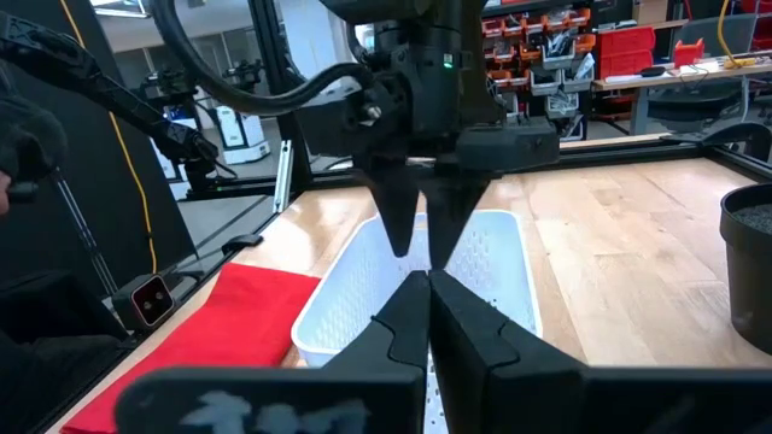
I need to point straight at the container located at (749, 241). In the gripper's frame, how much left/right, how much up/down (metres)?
Right 0.225 metres, then down 0.047 metres.

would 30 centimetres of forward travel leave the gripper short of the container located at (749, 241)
No.

